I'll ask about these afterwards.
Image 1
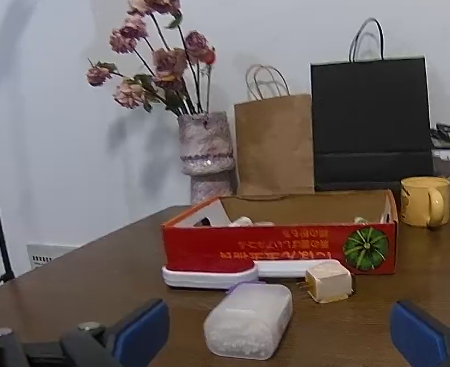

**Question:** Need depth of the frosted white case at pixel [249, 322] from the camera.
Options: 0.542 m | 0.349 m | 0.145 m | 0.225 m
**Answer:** 0.349 m

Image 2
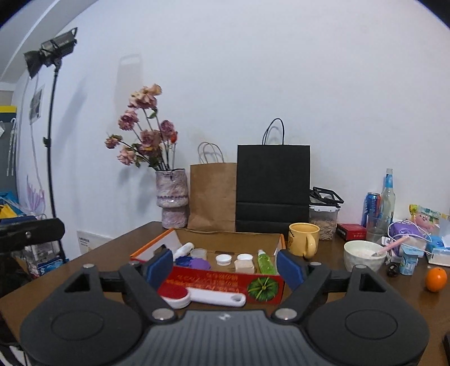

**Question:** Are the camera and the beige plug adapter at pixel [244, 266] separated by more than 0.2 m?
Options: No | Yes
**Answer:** Yes

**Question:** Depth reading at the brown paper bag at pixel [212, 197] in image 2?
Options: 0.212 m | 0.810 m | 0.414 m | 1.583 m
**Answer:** 0.810 m

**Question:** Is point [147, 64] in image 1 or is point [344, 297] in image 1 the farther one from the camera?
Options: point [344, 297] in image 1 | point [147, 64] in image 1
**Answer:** point [147, 64] in image 1

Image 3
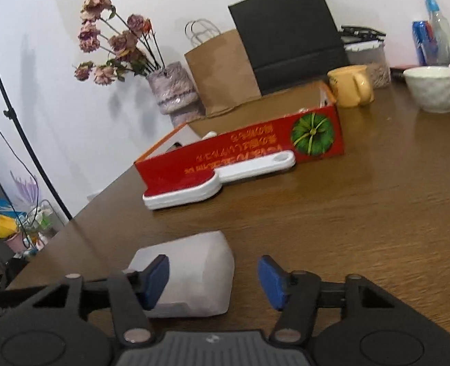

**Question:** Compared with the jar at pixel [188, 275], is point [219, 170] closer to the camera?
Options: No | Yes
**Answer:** No

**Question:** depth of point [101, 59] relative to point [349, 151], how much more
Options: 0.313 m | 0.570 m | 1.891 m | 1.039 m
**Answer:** 0.570 m

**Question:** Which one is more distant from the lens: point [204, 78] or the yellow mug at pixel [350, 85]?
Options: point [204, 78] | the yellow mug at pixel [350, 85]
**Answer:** point [204, 78]

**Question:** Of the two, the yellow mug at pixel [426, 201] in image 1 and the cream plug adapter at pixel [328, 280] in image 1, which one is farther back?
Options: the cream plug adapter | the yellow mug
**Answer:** the yellow mug

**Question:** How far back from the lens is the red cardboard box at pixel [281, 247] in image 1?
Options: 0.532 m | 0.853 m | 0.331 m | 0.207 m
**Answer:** 0.532 m

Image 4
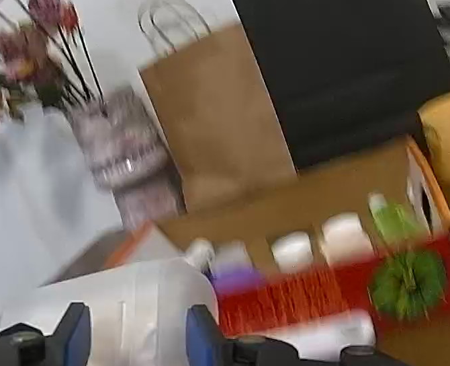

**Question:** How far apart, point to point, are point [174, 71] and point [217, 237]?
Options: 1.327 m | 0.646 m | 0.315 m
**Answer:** 0.315 m

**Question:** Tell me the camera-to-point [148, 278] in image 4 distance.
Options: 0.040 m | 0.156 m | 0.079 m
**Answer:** 0.156 m

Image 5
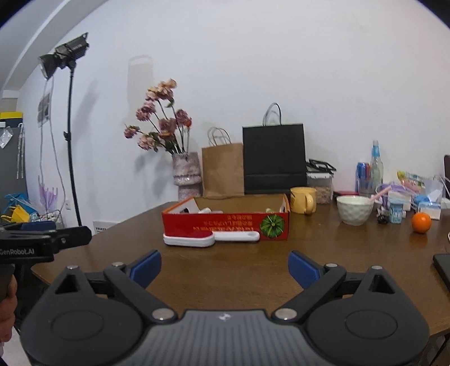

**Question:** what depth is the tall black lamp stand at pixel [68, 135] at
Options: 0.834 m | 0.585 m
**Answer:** 0.834 m

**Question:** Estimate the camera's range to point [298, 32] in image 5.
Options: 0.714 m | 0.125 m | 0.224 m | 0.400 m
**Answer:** 0.714 m

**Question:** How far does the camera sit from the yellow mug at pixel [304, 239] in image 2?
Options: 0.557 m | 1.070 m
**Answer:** 0.557 m

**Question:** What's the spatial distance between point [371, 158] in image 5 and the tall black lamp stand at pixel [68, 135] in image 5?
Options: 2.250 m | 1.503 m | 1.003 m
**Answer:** 1.503 m

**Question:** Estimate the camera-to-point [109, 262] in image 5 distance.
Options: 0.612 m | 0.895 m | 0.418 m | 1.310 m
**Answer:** 0.418 m

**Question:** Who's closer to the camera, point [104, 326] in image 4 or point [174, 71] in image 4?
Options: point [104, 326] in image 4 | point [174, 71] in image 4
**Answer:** point [104, 326] in image 4

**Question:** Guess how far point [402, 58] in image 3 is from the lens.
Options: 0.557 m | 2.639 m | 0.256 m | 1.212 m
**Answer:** 0.557 m

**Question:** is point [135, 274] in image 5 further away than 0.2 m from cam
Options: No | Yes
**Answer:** No

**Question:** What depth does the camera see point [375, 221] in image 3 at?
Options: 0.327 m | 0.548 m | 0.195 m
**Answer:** 0.195 m

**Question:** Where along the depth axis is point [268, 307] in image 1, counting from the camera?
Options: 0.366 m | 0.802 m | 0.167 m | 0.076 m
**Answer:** 0.366 m

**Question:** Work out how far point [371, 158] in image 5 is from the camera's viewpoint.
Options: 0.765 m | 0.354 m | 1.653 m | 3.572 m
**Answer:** 0.765 m

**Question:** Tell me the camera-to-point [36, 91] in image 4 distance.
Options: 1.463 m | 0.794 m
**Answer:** 0.794 m

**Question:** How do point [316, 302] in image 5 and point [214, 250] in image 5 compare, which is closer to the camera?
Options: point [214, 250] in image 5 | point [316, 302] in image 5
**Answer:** point [316, 302] in image 5

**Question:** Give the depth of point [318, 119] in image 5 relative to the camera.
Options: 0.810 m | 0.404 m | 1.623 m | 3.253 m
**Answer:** 0.810 m

